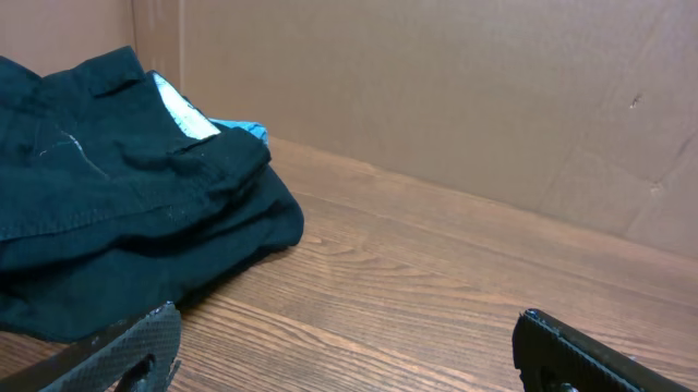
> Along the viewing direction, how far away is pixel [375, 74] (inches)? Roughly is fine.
22 in.
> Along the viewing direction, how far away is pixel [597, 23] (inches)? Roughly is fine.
19 in.
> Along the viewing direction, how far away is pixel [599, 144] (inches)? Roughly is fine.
21 in.
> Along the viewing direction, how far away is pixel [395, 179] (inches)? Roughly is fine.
24 in.
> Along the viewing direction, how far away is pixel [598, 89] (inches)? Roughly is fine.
20 in.
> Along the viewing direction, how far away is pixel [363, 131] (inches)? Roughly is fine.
24 in.
